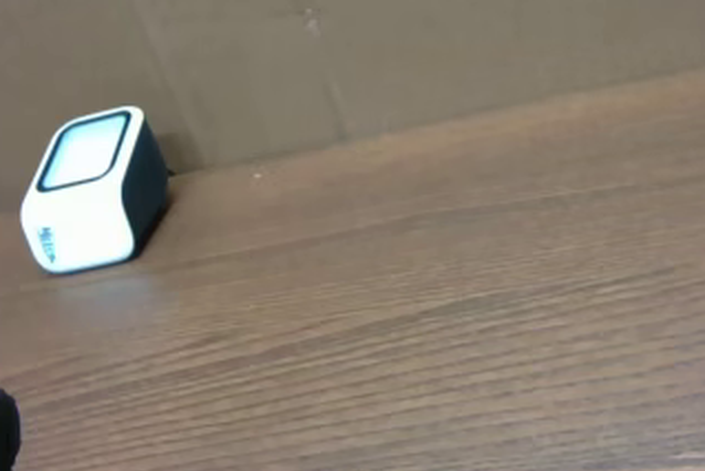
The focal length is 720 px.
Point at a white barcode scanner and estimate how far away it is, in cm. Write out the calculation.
Position in the image: (93, 202)
Edges: (22, 209), (165, 173)
Span in pixels = sqrt((165 - 22)^2 + (209 - 173)^2) = 147 px
Physical span ≈ 11.8 cm
Distance = focal length * physical span / span in pixels = 720 * 11.8 / 147 = 57.8 cm
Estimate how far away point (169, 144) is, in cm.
69.7
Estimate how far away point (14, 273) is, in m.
0.606
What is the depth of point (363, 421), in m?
0.347
